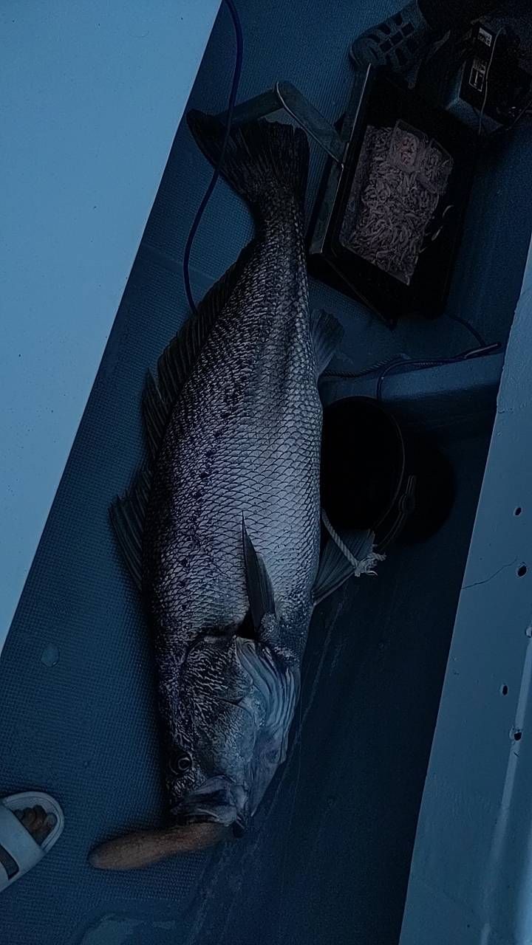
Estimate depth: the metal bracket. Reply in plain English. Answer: 1.40 meters, roughly.
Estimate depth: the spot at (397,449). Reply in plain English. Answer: 1.42 meters, roughly.
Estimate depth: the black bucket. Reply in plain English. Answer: 1.43 meters, roughly.
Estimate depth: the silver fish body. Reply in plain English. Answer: 1.34 meters, roughly.
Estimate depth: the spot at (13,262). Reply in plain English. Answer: 1.05 meters, roughly.
